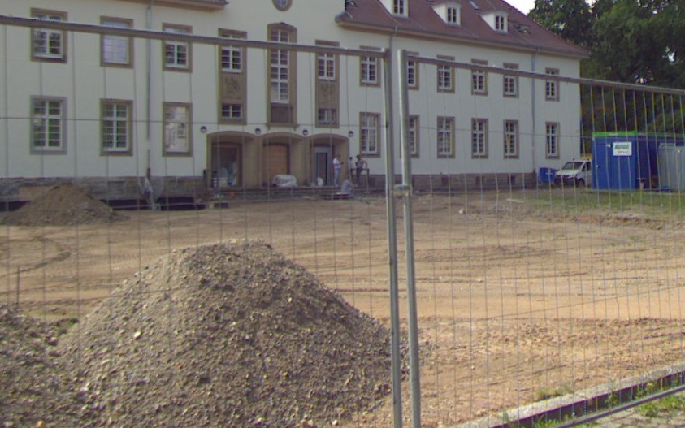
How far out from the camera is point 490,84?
171 feet

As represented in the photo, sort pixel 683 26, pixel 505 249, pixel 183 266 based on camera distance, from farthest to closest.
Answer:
pixel 683 26 > pixel 505 249 > pixel 183 266

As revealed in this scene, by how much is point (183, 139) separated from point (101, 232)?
16023 mm

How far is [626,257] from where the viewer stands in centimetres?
1692

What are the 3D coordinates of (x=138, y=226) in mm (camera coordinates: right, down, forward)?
(-6423, 368, 26564)

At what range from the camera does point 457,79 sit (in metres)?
50.3

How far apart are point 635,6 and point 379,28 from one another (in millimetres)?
34126

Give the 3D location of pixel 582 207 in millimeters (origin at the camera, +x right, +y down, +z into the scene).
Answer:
(8974, -224, 29457)

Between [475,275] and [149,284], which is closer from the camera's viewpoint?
[149,284]

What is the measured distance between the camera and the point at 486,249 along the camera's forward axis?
18.8 metres

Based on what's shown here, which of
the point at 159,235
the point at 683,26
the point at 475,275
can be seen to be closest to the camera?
the point at 475,275

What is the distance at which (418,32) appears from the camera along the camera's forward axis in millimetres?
47793

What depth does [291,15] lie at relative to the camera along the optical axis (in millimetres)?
43390

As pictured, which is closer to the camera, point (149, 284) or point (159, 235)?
point (149, 284)

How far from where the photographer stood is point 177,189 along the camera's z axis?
40375 mm

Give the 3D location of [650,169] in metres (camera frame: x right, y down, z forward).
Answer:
(14.78, -2.02, 37.44)

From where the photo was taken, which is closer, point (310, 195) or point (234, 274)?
point (234, 274)

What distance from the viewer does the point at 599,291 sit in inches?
480

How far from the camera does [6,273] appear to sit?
16.0 meters

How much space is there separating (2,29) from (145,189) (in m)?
9.13

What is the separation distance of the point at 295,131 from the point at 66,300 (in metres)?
31.9

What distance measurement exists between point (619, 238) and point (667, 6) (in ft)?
174

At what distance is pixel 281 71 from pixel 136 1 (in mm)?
8402
